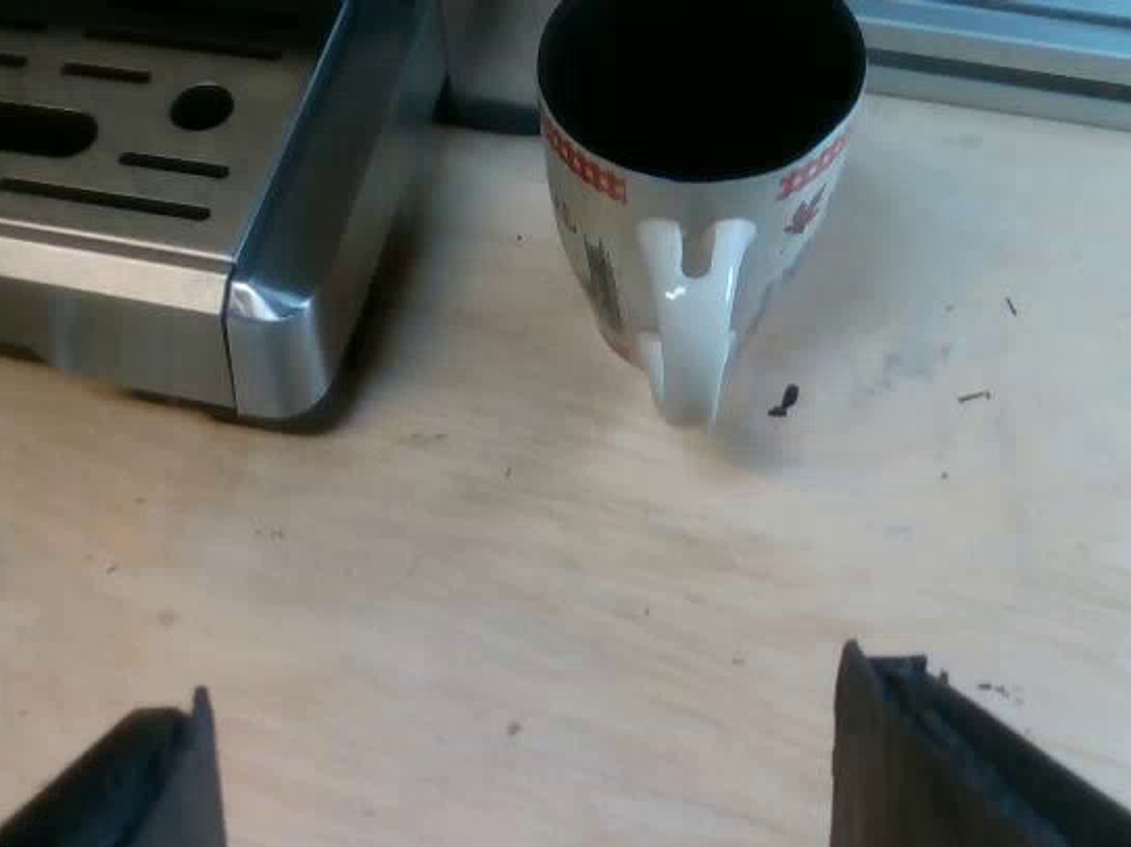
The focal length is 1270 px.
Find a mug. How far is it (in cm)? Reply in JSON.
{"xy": [702, 180], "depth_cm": 29.8}
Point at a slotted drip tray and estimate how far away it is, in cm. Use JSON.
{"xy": [65, 147], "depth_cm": 38.9}
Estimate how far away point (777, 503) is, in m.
0.371
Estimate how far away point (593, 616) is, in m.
0.357
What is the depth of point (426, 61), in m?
0.409
